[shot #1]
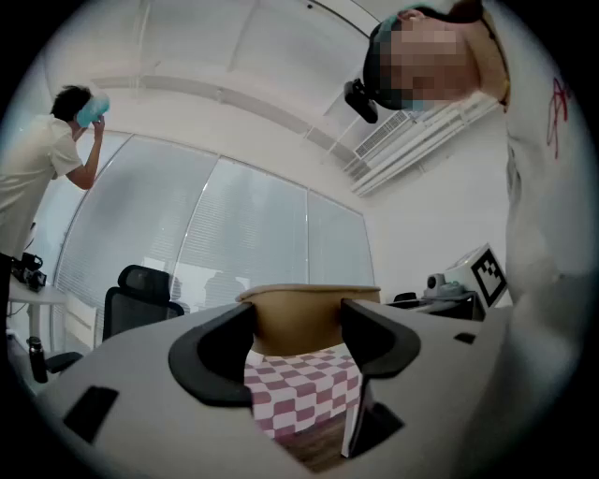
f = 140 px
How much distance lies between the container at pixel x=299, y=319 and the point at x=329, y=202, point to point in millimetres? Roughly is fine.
1741 mm
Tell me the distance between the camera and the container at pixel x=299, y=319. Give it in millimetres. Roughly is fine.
80 mm
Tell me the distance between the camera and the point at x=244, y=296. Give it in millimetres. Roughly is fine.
94 mm
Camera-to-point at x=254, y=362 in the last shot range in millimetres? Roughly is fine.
530 mm
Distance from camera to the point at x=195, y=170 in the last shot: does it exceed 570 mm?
yep
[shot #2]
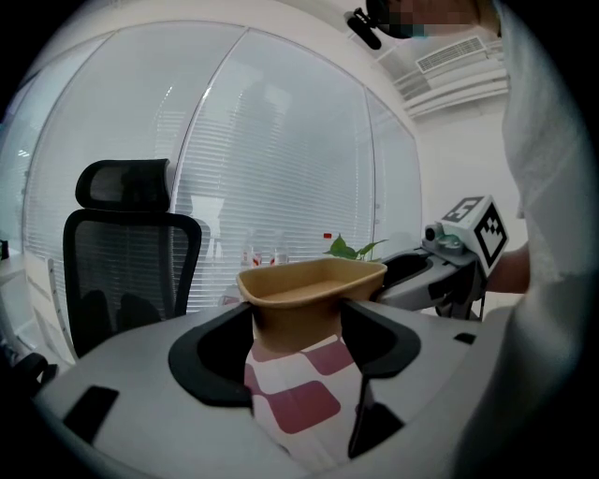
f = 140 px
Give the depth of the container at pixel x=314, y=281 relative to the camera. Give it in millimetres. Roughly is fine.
163 mm
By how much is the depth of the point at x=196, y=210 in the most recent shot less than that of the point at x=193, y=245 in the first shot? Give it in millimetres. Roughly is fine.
429 mm
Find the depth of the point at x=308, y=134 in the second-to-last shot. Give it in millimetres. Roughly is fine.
1859 mm
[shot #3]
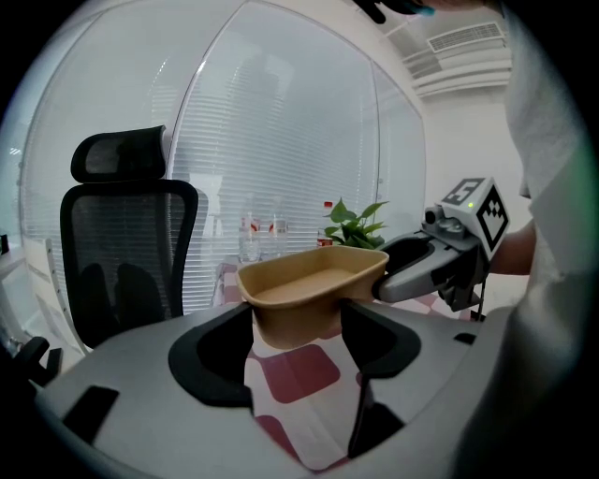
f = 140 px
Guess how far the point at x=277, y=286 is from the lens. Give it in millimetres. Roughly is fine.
146 mm
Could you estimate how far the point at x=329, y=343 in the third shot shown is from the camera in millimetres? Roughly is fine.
175 mm
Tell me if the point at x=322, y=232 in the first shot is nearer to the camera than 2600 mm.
yep
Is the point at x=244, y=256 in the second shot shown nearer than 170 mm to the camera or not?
nope
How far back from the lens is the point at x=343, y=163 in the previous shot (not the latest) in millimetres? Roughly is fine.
710 mm
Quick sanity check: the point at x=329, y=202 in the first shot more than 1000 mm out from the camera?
yep
